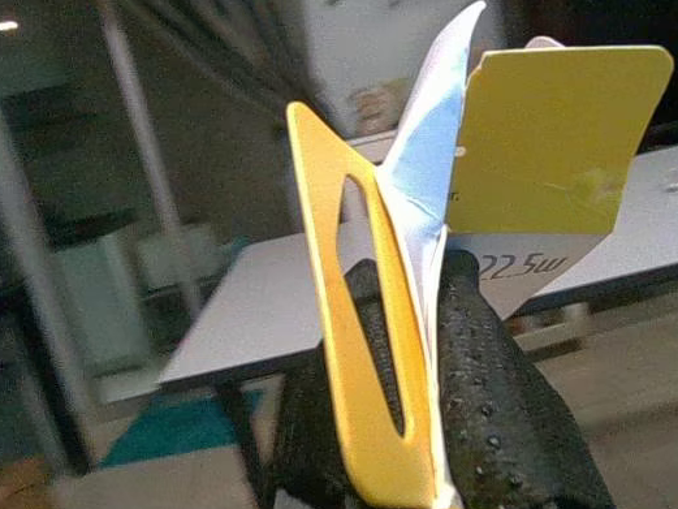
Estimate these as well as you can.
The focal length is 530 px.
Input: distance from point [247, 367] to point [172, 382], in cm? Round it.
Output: 9 cm
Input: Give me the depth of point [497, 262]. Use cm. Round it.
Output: 13 cm
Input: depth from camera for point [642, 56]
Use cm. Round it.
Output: 9 cm
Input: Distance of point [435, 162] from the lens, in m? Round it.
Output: 0.09 m
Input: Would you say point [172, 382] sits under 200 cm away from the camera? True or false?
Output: True
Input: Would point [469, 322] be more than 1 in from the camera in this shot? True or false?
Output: True
